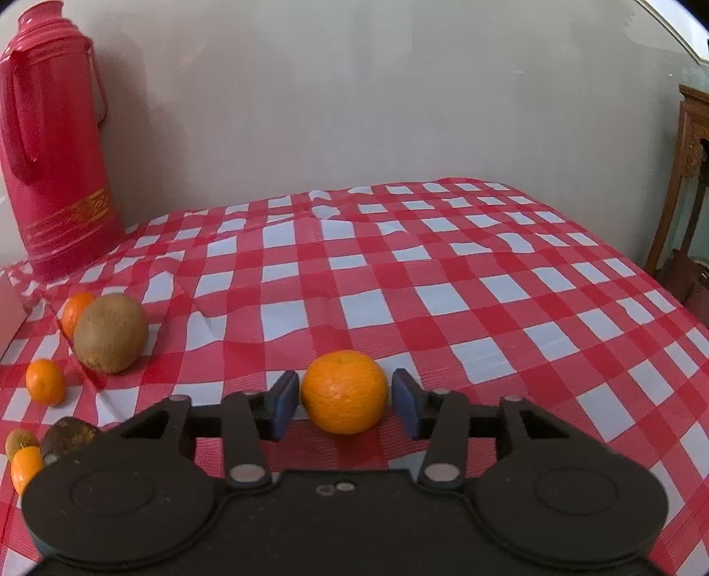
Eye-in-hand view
For a two-finger grasp, how wide is the mandarin? Answer in a sentence. Answer: It's about 3.7 cm across.
